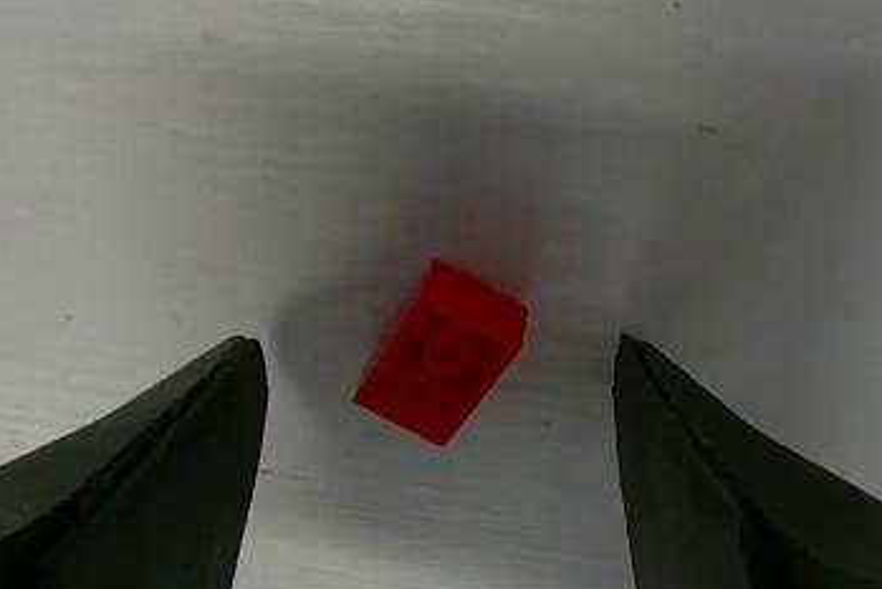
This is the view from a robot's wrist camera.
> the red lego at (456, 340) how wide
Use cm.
It's about 1.6 centimetres across.
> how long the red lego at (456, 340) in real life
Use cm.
Best guess, 2.5 centimetres.
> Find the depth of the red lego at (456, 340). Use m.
It's roughly 0.139 metres from the lens.
